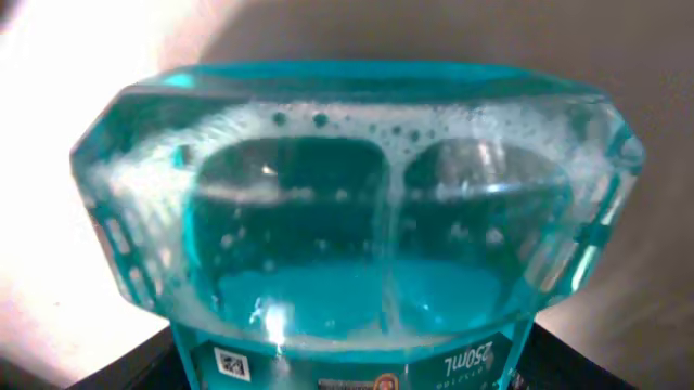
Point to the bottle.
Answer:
(358, 218)

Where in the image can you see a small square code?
(230, 363)

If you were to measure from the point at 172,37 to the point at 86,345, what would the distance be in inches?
3.93

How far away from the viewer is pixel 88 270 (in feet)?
0.32

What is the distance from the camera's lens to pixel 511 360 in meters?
0.07

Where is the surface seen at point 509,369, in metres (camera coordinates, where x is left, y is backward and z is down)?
(-0.030, -0.067, 0.033)

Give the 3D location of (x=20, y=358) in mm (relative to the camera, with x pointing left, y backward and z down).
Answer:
(103, -110, 51)

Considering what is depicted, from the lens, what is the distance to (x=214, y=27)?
7.3 cm

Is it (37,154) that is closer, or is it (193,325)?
(193,325)

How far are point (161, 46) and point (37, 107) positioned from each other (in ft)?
0.11

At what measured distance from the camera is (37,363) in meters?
0.11

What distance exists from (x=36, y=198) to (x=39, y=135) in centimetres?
1.7

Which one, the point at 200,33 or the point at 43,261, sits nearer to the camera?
the point at 200,33

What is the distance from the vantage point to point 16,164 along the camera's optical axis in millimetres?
83

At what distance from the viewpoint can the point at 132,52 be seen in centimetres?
7.4

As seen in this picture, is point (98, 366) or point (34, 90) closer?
point (34, 90)

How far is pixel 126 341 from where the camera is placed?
0.11 m

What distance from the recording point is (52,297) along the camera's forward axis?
0.332 feet
